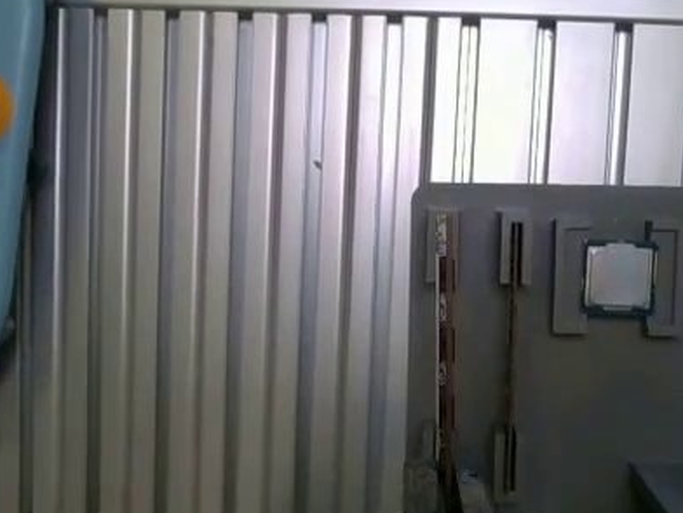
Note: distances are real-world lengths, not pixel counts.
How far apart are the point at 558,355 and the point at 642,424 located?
5.7 cm

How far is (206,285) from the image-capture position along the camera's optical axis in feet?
1.240

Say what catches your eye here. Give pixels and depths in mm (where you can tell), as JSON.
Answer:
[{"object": "ribbed aluminium table", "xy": [239, 280], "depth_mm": 376}, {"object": "square silver CPU chip", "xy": [619, 280], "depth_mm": 330}, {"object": "flat grey plastic fixture tray", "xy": [568, 419], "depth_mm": 348}, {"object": "ram", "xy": [445, 348]}]

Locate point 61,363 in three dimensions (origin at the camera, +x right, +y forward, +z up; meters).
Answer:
(-0.155, 0.394, -0.060)

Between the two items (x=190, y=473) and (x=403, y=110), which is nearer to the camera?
(x=403, y=110)

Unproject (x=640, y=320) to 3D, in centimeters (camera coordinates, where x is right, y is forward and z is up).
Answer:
(15.2, 33.9, -3.2)

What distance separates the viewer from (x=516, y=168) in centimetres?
35.1

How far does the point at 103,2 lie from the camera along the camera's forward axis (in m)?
0.379

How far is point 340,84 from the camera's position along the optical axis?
14.31 inches

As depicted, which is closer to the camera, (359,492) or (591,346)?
(591,346)

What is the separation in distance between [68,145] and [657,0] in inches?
12.56

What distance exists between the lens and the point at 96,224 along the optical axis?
0.387 m

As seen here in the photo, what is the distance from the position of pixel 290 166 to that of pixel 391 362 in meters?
0.116

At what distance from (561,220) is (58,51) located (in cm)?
28.1

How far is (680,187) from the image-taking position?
0.335 metres

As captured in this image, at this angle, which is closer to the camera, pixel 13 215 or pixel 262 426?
pixel 13 215

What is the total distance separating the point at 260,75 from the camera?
36.9 cm

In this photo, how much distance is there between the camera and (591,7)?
1.126 ft
